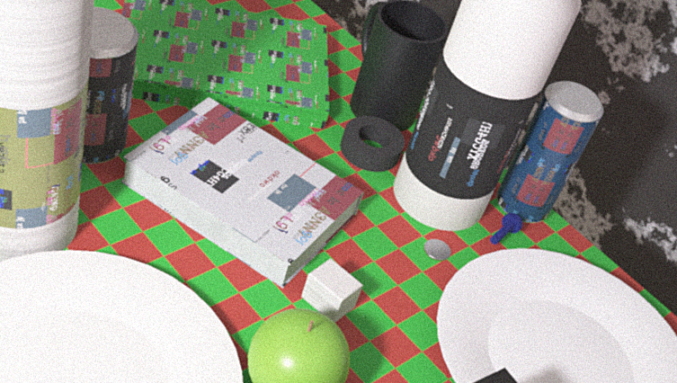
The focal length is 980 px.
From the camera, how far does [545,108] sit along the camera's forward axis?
845mm

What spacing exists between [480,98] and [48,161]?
33.7 centimetres

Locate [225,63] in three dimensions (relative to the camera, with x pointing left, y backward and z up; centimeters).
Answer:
(11.0, -95.0, 12.4)

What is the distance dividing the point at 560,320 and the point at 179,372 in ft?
1.08

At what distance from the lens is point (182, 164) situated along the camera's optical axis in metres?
0.83

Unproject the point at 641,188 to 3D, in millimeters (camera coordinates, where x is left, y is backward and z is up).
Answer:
(-364, -1177, 4)

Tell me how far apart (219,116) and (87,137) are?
12.4 centimetres

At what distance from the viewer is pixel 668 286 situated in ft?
3.92

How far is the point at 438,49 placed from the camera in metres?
0.92

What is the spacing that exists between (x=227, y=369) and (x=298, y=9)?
50.5cm

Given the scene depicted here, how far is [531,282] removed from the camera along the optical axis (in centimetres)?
85.1

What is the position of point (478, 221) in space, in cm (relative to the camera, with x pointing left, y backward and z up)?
(-13.0, -90.6, -2.8)

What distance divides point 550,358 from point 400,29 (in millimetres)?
356

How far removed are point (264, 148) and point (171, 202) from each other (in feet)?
0.33

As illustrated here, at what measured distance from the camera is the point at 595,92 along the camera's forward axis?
1.18m

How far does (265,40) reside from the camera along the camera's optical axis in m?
0.99

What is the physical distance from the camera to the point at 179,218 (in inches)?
32.32

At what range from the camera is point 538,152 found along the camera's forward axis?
0.86 meters
